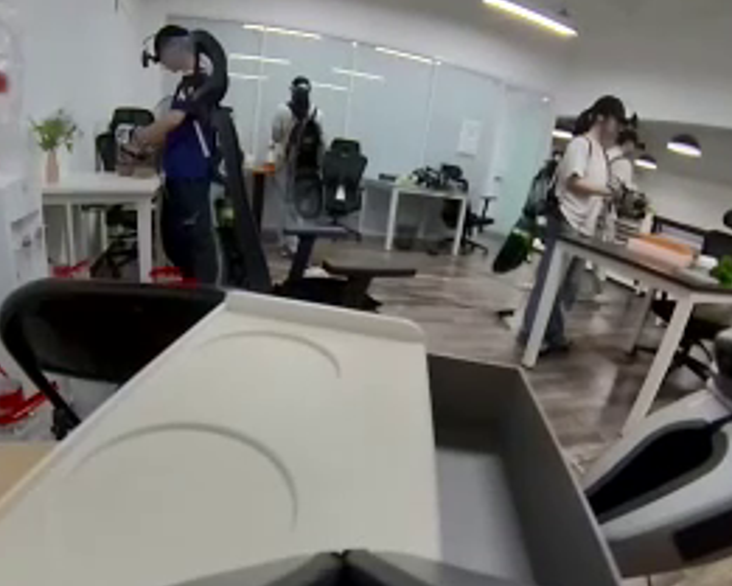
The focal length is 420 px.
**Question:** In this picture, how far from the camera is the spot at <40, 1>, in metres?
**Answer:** About 1.405 metres from the camera.

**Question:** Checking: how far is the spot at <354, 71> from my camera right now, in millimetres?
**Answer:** Roughly 4448 millimetres from the viewpoint.

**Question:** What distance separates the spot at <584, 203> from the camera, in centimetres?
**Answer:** Roughly 209.9 centimetres.

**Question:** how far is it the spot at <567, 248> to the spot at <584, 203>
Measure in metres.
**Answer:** Estimated: 0.298 metres.

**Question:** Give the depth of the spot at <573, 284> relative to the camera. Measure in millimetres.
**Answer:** The depth is 2293 millimetres.

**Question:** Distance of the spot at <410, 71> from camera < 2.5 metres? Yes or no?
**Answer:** no

